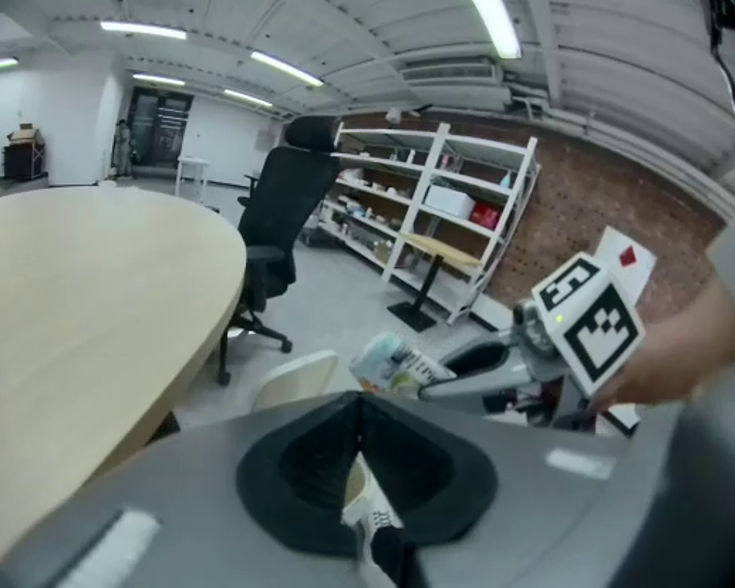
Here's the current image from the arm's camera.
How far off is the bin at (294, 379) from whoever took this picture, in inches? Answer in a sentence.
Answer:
Measured from the camera, the bin at (294, 379) is 12.4 in away.
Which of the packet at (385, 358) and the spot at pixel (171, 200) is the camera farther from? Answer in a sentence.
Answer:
Of the packet at (385, 358) and the spot at pixel (171, 200), the camera is farther from the spot at pixel (171, 200).
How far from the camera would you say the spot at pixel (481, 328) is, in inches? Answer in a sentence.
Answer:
From where the picture was taken, the spot at pixel (481, 328) is about 91.3 in away.
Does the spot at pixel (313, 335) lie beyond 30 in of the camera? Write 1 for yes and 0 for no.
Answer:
1
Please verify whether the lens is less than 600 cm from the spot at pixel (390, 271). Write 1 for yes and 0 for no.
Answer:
1
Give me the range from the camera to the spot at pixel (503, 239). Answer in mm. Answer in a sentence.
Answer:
The spot at pixel (503, 239) appears at a camera distance of 2075 mm.
